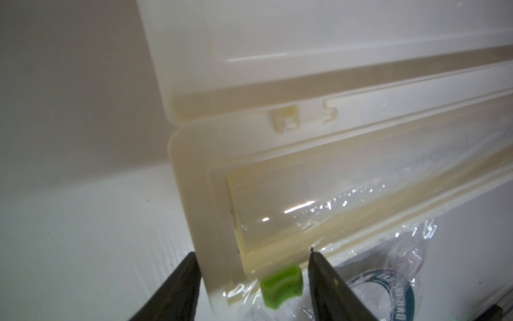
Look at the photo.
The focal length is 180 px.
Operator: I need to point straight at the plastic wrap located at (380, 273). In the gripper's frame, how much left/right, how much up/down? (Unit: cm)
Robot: 16.5 cm right; 14.6 cm down.
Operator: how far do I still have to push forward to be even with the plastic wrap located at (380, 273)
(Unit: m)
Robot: 0.086 m.
